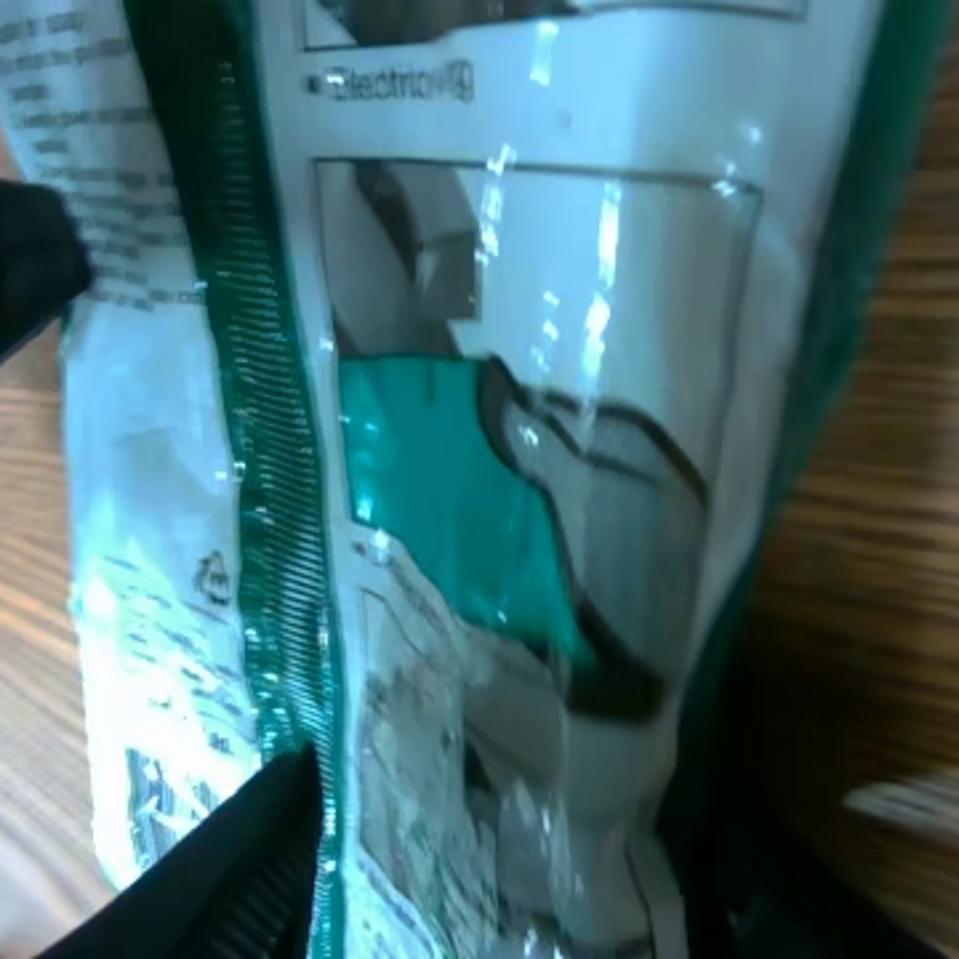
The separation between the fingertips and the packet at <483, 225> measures 6 centimetres.
